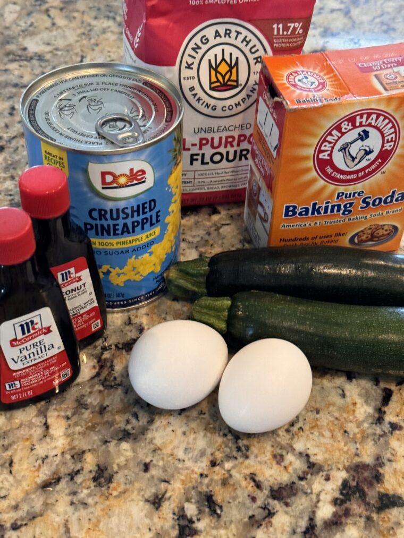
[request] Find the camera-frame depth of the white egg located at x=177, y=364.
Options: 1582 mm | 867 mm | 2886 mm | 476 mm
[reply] 476 mm
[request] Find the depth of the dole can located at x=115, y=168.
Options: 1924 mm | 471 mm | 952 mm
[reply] 471 mm
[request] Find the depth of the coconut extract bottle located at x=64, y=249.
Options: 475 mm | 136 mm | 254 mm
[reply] 475 mm
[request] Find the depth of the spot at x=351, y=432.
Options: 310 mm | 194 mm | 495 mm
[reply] 495 mm
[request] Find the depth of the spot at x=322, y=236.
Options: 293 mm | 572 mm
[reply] 572 mm
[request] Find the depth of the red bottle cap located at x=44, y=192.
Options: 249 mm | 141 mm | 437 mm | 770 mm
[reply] 437 mm
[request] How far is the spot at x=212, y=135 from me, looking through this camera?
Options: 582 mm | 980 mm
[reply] 582 mm
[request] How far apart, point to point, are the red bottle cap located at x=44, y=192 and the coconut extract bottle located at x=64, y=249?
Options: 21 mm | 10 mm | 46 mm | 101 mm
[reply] 46 mm
